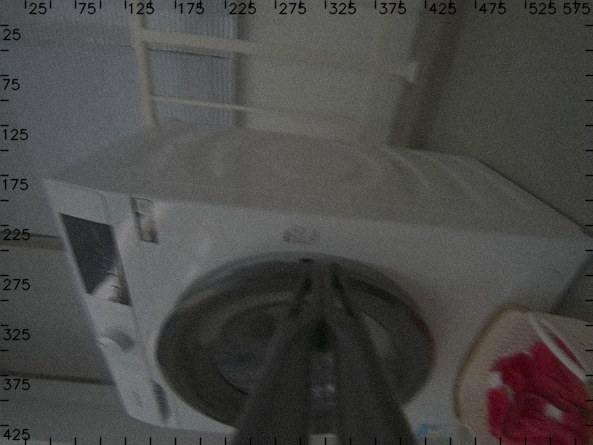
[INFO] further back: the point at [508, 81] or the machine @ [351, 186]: point at [508, 81]
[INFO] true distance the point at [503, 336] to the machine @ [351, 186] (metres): 0.39
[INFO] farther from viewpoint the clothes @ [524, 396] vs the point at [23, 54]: point at [23, 54]
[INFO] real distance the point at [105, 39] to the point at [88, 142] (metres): 0.44
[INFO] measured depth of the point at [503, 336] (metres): 0.50
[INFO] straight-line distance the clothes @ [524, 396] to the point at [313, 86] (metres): 1.26
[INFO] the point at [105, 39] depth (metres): 1.20
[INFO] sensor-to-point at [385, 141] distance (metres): 1.42
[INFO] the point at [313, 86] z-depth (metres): 1.31
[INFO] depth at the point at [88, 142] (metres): 1.40
